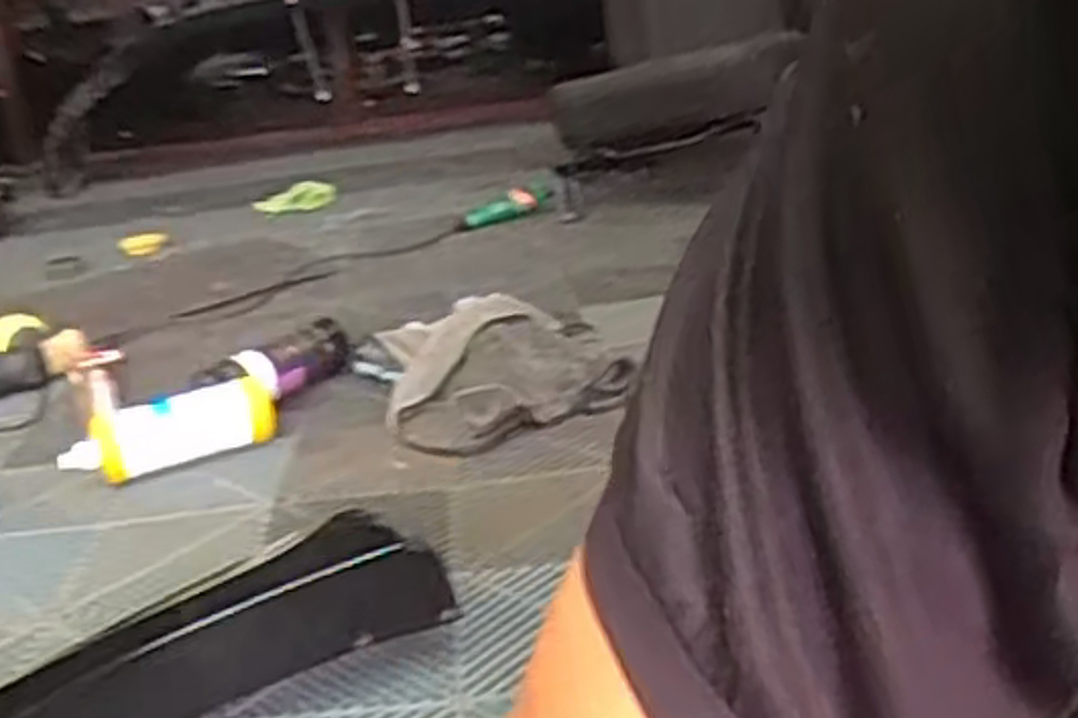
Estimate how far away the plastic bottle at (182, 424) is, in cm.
141.3
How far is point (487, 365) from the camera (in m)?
1.44
